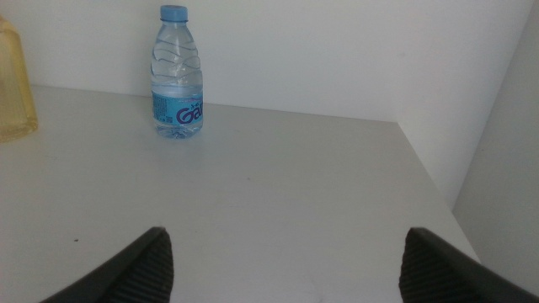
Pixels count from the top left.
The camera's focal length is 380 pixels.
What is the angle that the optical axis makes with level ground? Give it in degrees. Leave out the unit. 26
